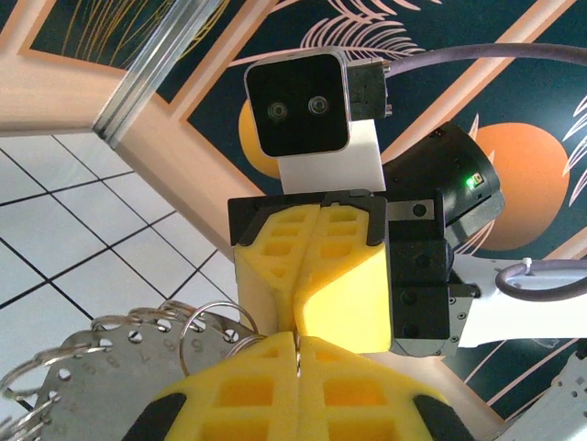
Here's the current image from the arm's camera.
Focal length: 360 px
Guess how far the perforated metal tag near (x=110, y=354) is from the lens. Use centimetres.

Its depth is about 10.8 cm.

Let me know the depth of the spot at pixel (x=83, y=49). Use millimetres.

Around 509 mm.

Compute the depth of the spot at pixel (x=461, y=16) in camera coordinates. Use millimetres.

The spot at pixel (x=461, y=16) sits about 578 mm away.

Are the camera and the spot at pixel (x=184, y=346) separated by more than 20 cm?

No.

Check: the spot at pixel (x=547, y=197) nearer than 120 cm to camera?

Yes.

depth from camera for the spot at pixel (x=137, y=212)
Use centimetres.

Around 55.8 cm.

